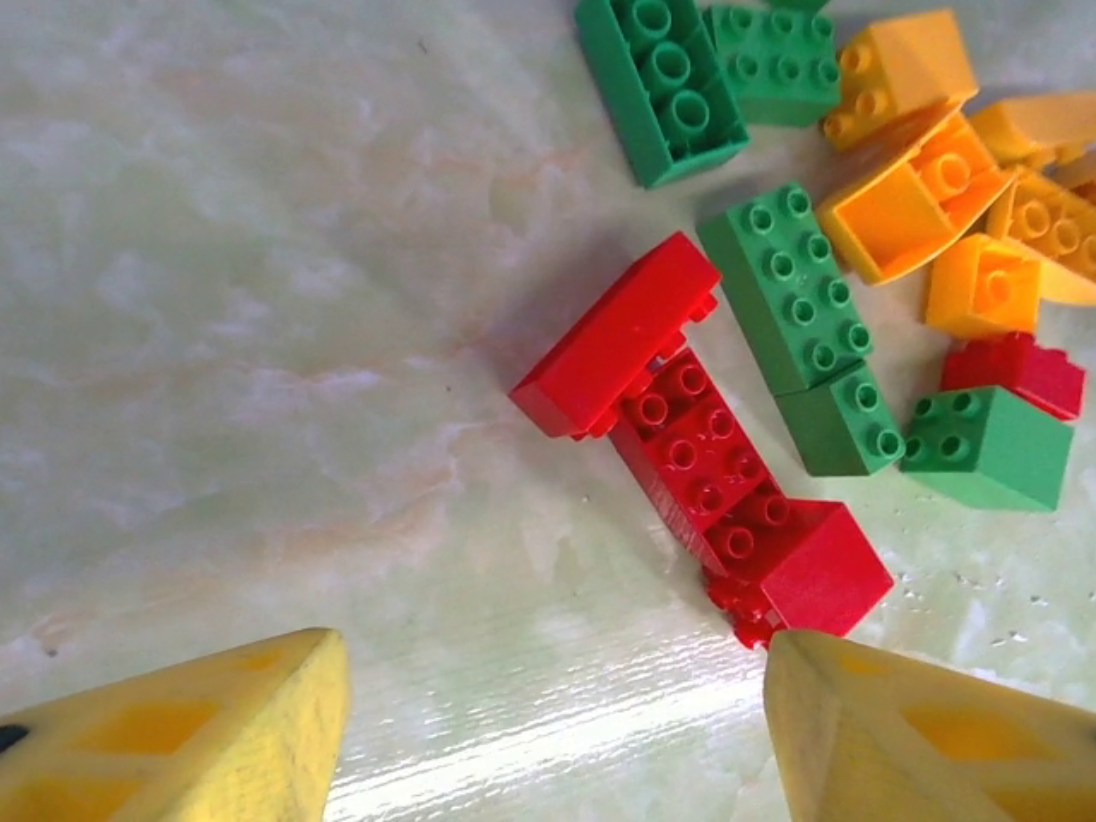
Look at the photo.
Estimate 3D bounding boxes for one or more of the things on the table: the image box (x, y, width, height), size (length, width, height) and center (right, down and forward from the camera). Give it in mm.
1. green toy brick: [776, 363, 128, 113]; [32, 19, 33]; [95, 4, 221] mm
2. green toy brick: [704, 5, 137, 122]; [48, 34, 24]; [74, -117, 231] mm

